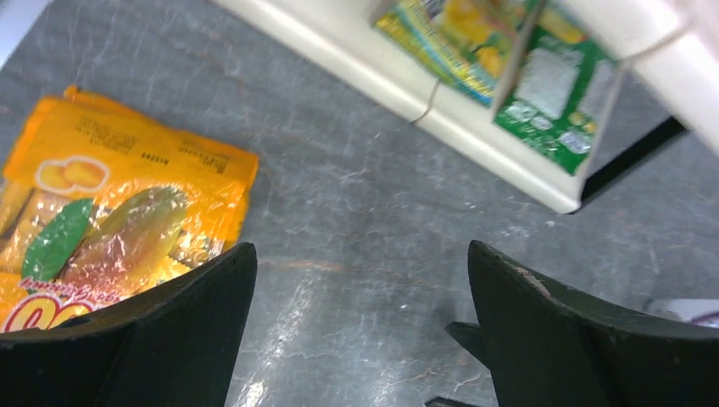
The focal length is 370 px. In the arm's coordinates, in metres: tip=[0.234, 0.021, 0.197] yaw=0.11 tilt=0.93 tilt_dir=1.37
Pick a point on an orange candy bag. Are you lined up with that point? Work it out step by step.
Orange candy bag: at (125, 201)
Going straight down, the gripper lands at: (281, 222)
Error right in the image ≈ -0.104 m
Error up in the image ≈ 0.020 m
Image right, in the arm's axes = (cos(yaw), sin(yaw)) = (cos(0.11), sin(0.11)) = (0.994, 0.110)
Image up, in the arm's axes = (-sin(yaw), cos(yaw)) = (-0.110, 0.994)
Move = error right * image right + error up * image up = -0.104 * (0.994, 0.110) + 0.020 * (-0.110, 0.994) = (-0.106, 0.008) m
New position = tip + move = (0.234, 0.021) + (-0.106, 0.008) = (0.128, 0.029) m
Length of the move = sqrt((-0.106)^2 + 0.008^2) = 0.106 m
Lined up (within 0.02 m)? 0.106 >= 0.02, so no
